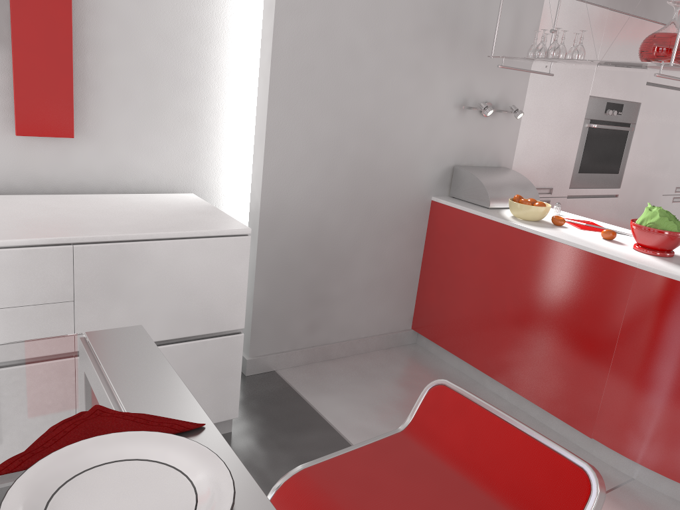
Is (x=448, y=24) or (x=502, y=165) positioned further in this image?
(x=502, y=165)

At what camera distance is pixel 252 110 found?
274 centimetres

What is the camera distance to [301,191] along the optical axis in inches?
109

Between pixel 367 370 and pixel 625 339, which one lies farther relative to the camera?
pixel 367 370

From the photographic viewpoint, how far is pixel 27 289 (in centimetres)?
178

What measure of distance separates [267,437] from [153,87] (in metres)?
1.53

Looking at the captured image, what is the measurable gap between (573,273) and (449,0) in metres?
1.46

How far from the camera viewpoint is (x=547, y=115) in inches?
140

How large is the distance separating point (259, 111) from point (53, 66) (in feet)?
2.71

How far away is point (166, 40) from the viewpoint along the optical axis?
96.0 inches

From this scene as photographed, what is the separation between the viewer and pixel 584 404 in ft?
8.31

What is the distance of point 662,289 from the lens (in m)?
2.23

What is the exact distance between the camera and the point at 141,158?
2.52 m

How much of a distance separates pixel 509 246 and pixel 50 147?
2047 mm

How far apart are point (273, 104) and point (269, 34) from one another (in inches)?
11.2

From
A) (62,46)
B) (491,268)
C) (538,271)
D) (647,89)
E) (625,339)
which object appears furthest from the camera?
(647,89)

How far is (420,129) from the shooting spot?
3049 millimetres

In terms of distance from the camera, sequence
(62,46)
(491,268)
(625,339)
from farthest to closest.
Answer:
(491,268) > (625,339) > (62,46)

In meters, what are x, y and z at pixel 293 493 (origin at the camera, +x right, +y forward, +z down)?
(-0.08, 1.03, 0.42)

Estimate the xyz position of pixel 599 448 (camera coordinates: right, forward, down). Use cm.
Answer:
(111, 253, 83)

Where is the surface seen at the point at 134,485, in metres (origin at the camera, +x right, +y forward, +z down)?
(-0.21, 0.61, 0.24)

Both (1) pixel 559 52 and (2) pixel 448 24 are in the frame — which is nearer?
(1) pixel 559 52

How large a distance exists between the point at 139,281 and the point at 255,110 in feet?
3.69
